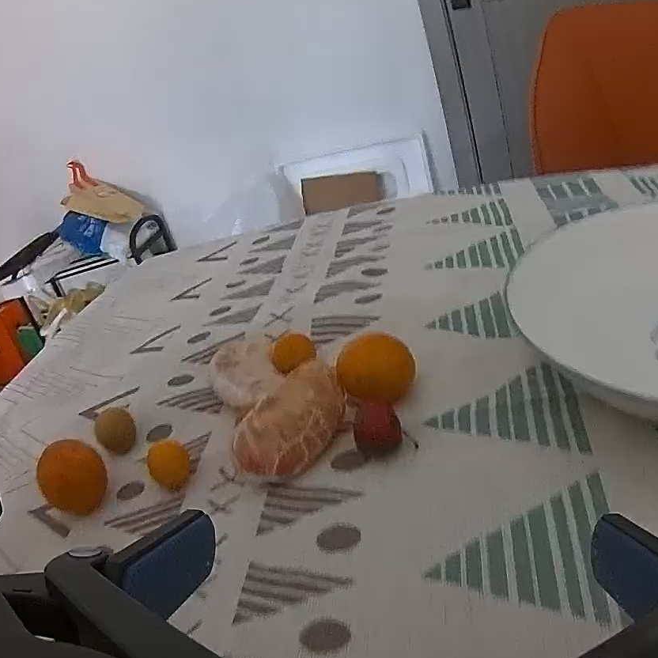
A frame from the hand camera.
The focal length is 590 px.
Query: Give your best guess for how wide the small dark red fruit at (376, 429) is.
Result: approximately 2.1 cm
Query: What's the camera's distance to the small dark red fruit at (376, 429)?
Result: approximately 26.0 cm
